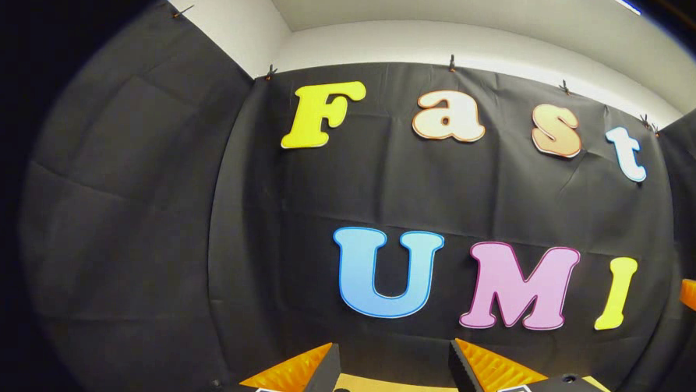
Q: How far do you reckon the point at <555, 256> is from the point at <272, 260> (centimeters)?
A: 95.2
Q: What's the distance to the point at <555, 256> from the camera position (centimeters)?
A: 51.6
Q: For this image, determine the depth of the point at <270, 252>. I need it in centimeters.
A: 87.3
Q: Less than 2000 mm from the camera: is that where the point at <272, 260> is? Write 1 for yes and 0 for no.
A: 1
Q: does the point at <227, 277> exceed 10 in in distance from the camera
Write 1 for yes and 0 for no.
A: 1
